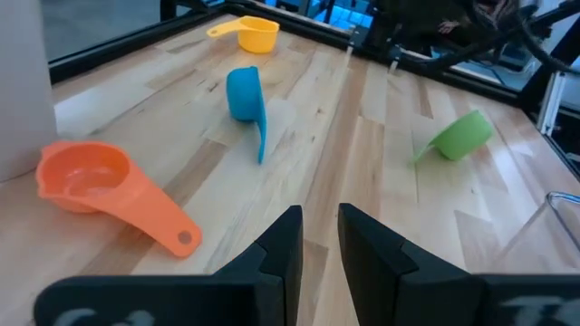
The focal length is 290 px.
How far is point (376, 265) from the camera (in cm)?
6.9
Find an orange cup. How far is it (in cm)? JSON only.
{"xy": [91, 179], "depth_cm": 24.4}
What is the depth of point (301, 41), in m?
0.68
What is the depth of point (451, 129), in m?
0.39
